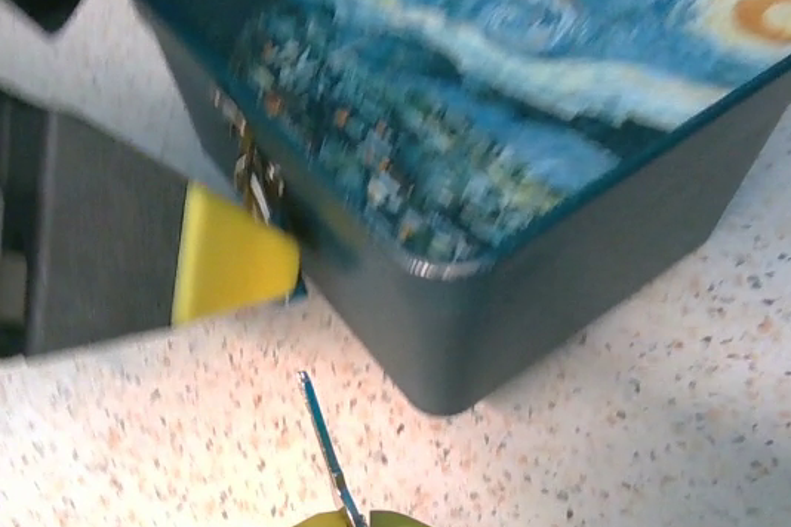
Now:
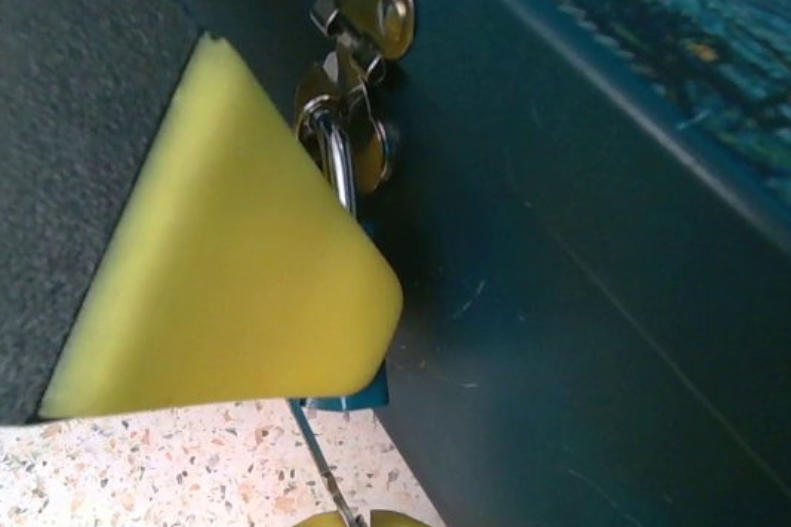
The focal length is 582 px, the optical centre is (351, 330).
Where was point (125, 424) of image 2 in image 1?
[163, 420]
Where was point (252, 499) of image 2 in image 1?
[260, 445]
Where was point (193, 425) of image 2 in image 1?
[209, 408]
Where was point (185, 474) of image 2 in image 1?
[211, 442]
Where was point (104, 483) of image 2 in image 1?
[157, 464]
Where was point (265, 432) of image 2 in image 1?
[260, 398]
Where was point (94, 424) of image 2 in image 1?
[141, 426]
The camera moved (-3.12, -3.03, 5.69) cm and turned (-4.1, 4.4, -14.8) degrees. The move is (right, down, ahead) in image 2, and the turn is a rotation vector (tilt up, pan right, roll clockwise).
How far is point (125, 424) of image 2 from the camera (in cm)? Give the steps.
Match in image 1: (163, 420)
Lens distortion: small
Without the rotation = (163, 420) rotated by (4.1, -4.4, 14.8) degrees = (102, 322)
Shift in y = 322 - 424 = -102 px
Pixels from centre = 322 - 330 = -8 px
Depth = (focal length * move down - pixels from centre * move ahead) / shift = (582 * (-3.03) - (-8) * 5.69) / (-102) = (-1763.46 - (-45.52)) / (-102) = -1717.94 / (-102) = 16.8 cm
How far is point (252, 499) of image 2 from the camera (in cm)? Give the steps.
Match in image 1: (260, 445)
Lens distortion: small
Without the rotation = (260, 445) rotated by (4.1, -4.4, 14.8) degrees = (194, 371)
Shift in y = 371 - 499 = -128 px
Pixels from centre = 371 - 330 = 41 px
Depth = (focal length * move down - pixels from centre * move ahead) / shift = (582 * (-3.03) - 41 * 5.69) / (-128) = (-1763.46 - 233.29) / (-128) = -1996.75 / (-128) = 15.6 cm
